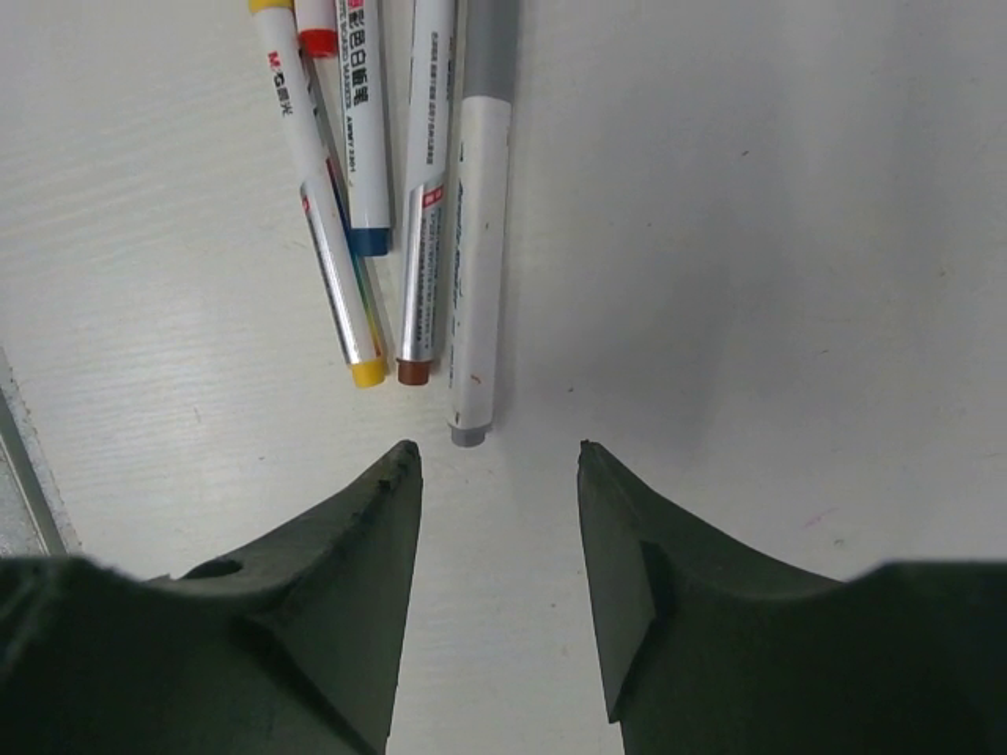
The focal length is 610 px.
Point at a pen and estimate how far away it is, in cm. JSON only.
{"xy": [491, 35], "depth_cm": 14.6}
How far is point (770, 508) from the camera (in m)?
0.174
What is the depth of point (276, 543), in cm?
8.6
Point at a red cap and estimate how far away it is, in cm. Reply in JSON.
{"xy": [320, 43], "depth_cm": 15.3}
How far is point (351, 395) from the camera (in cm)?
18.5
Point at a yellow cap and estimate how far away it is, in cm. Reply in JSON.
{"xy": [368, 373], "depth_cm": 17.3}
